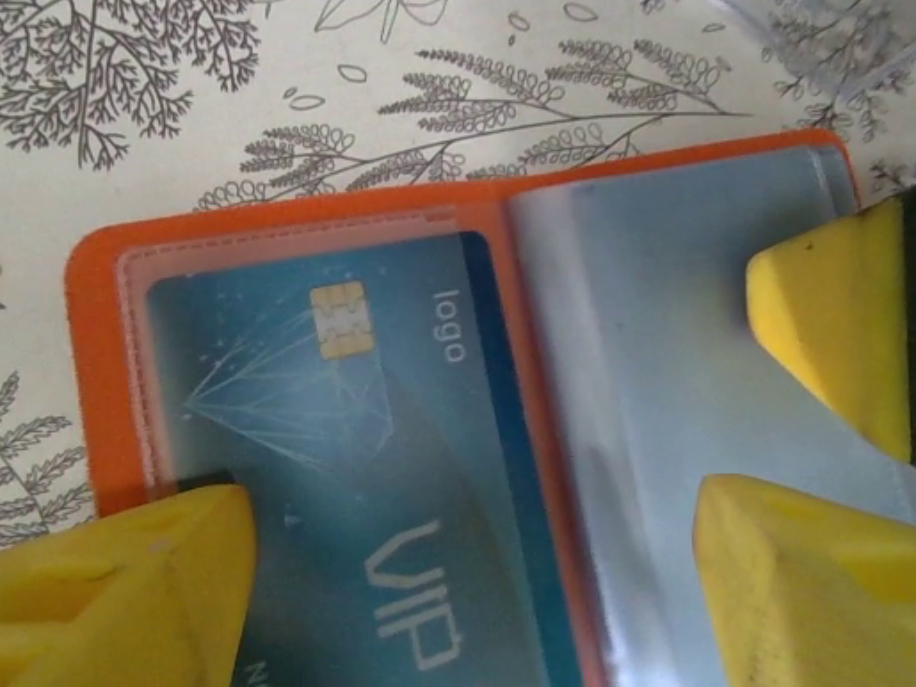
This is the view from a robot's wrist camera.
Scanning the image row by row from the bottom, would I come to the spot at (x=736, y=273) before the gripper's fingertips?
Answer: No.
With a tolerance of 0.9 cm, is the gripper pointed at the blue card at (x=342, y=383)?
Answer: no
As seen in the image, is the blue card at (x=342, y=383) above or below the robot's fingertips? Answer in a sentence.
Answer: The blue card at (x=342, y=383) appears above the robot's fingertips in the image.
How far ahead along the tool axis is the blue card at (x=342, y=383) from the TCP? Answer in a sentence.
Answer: Along the tool axis, the blue card at (x=342, y=383) sits beyond the tool tip by 1.7 cm.
